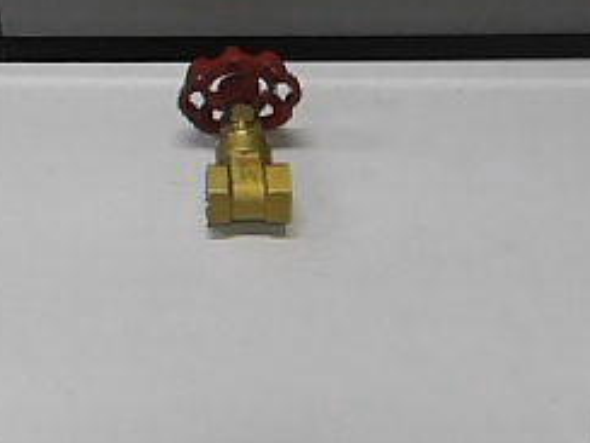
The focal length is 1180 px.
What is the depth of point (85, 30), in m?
0.563
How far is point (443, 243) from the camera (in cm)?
48.3
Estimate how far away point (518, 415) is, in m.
0.419
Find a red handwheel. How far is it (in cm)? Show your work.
Position in the image: (230, 78)
Endpoints: (178, 93), (299, 83)
Apparent size = √((299 − 178)² + (93 − 83)²) = 121 px
Real size ≈ 5.1 cm
Distance = focal length × real size ÷ apparent size = 1180 × 5.1 ÷ 121 = 49.7 cm
